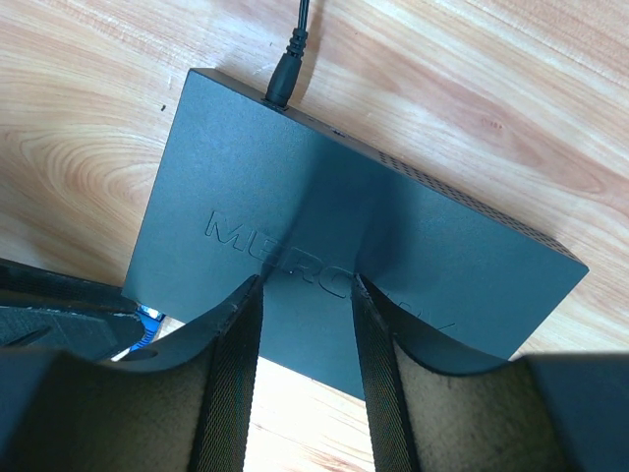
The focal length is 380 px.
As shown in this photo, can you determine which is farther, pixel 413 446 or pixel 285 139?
pixel 285 139

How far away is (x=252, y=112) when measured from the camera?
12.7cm

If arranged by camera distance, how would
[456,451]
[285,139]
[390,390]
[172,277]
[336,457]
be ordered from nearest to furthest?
[456,451] < [390,390] < [285,139] < [172,277] < [336,457]

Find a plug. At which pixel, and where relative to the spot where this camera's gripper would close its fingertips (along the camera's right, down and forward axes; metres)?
[285, 74], offset (-0.007, -0.075, -0.020)

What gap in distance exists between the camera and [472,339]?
154 mm

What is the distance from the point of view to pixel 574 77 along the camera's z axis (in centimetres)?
13.6

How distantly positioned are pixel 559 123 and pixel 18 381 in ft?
0.56

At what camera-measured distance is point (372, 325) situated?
9.8 cm

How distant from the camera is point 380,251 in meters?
0.14

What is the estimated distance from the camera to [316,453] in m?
0.23

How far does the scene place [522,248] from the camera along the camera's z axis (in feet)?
0.45

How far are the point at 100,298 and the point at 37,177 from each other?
0.06 m

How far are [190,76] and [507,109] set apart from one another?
0.12 m

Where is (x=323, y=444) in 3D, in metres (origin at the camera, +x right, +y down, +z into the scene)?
(0.008, 0.124, 0.222)

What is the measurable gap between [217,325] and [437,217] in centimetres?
8.5

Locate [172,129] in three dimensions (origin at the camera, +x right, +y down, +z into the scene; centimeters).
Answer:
(-4.8, -3.7, 13.2)

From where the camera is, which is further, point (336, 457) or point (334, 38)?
point (336, 457)

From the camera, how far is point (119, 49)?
147 mm
